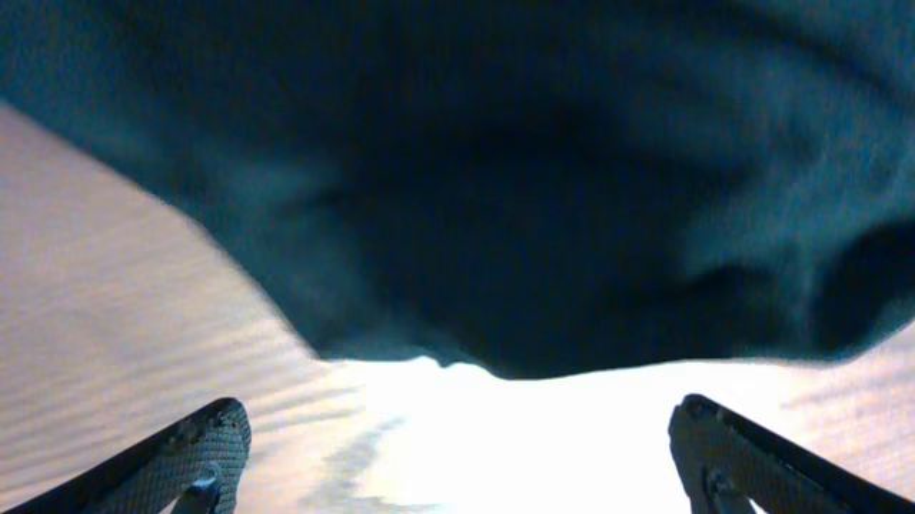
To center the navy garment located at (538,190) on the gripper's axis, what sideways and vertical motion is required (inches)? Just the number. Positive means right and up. (1.0, 1.0)
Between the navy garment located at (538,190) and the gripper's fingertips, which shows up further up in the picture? the navy garment located at (538,190)
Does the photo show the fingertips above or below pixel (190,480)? above
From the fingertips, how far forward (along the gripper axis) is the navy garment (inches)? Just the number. 2.9
